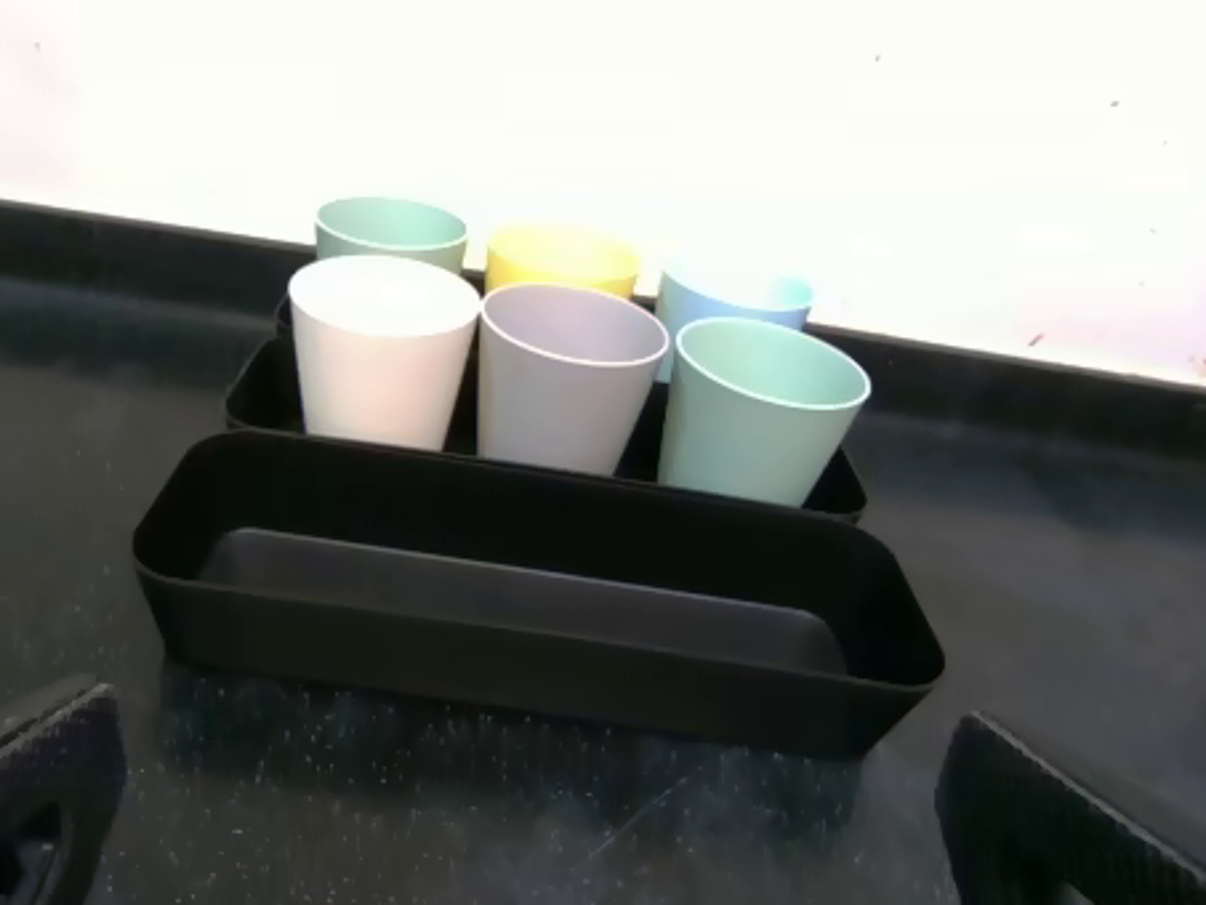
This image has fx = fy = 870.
> Work out how long the black tray located at column 272, row 597 is.
Measured end to end, the black tray located at column 272, row 597 is approximately 27.0 centimeters.
> Need depth of the black tray located at column 272, row 597 from the camera.
The range from the camera to the black tray located at column 272, row 597 is 26.5 centimeters.
